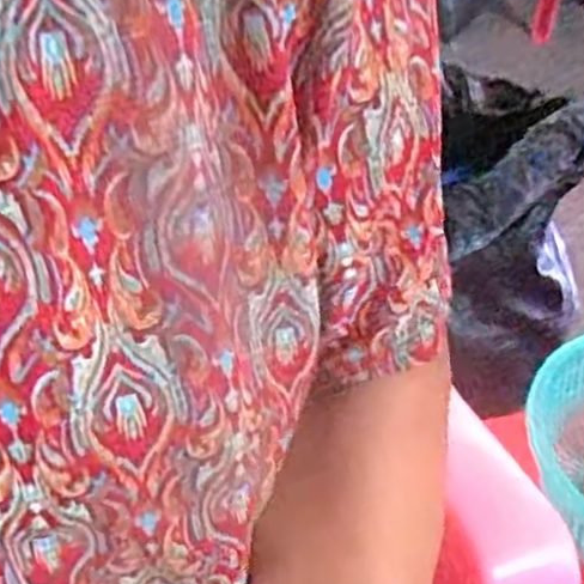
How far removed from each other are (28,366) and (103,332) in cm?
2.1

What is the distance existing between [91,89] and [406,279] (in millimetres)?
137

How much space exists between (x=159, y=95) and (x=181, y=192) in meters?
0.023

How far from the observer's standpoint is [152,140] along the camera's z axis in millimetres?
208

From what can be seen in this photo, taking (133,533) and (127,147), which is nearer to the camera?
(127,147)

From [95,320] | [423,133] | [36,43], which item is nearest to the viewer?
[36,43]

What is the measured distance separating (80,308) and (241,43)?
0.076 m

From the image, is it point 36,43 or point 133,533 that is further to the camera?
point 133,533

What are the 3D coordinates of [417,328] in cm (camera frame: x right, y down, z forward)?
(4.6, 1.4, 31.3)

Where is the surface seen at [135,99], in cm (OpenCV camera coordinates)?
(-3.6, -4.3, 20.3)

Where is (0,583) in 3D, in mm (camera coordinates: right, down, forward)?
(-79, 79, 226)

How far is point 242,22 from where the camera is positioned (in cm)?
21.6

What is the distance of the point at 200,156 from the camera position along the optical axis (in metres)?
0.215

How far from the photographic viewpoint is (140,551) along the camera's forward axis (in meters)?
0.251

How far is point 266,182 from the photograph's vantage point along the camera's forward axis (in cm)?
23.6

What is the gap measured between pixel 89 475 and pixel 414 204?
13.9cm

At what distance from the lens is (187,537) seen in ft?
0.836

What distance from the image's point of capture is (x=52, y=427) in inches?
8.63

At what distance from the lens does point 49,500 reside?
9.06 inches

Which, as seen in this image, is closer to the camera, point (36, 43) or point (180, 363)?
point (36, 43)

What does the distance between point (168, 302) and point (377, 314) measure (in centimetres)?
9.9

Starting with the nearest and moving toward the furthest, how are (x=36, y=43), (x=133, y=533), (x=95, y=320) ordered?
(x=36, y=43), (x=95, y=320), (x=133, y=533)

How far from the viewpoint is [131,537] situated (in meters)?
0.246
